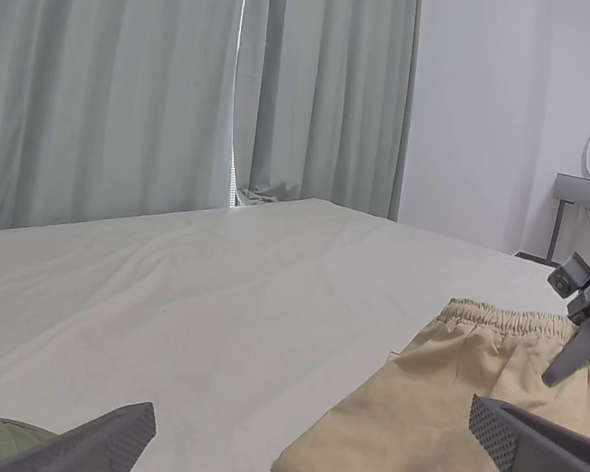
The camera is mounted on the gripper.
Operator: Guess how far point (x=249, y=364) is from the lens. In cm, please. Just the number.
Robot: 43.9
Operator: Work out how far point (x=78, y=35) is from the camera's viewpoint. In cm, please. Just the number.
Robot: 85.6
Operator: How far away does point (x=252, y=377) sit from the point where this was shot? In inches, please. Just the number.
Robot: 16.3
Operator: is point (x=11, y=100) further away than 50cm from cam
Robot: yes
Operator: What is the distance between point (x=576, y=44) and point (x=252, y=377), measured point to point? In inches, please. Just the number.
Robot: 118.2
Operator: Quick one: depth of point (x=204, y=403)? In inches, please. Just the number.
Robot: 14.1
